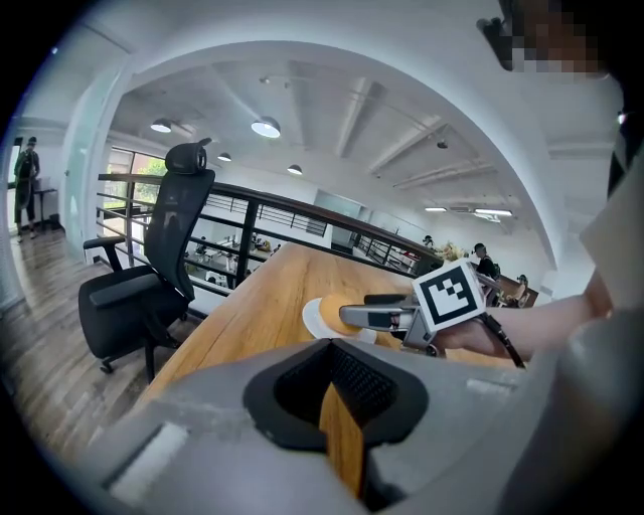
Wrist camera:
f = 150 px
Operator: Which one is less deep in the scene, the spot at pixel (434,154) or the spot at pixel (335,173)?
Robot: The spot at pixel (434,154)
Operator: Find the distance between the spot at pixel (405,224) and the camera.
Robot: About 5.51 meters
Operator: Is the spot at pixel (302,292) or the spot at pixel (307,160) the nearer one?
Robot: The spot at pixel (302,292)
